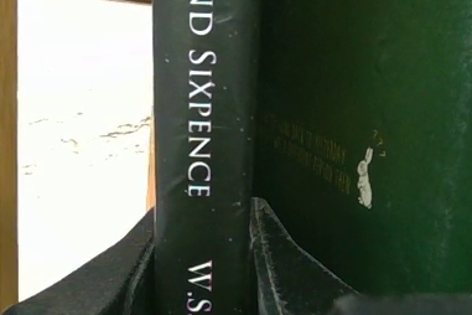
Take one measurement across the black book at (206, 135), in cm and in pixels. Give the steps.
Physical span ≈ 1.6 cm
Edge pixels: (155, 135), (253, 135)
Apparent span = 253 − 155 = 98 px
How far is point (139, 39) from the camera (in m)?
0.40
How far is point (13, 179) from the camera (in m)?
0.15
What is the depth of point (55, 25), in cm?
38.4
